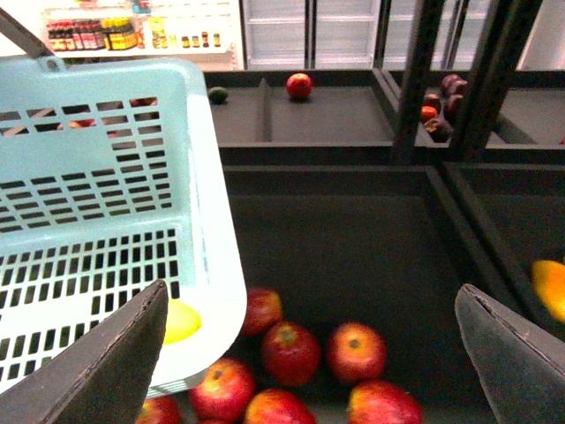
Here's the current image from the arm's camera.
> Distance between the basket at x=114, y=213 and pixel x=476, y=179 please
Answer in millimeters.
roughly 784 mm
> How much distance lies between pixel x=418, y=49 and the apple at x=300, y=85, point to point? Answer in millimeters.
roughly 705 mm
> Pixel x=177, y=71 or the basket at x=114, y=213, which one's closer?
pixel x=177, y=71
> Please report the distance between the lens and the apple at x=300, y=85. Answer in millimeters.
roughly 1340 mm
